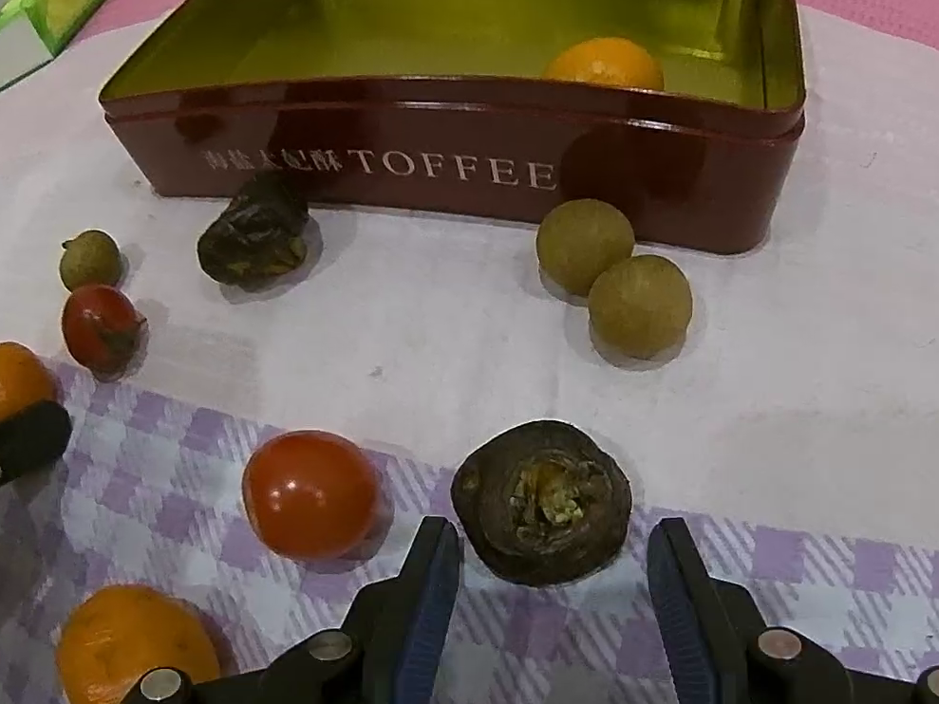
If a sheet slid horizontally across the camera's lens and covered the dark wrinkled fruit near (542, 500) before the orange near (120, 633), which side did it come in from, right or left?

right

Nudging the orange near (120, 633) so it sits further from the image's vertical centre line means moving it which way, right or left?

left

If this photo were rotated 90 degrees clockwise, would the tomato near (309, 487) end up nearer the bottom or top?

top

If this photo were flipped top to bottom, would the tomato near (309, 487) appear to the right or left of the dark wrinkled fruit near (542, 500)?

left

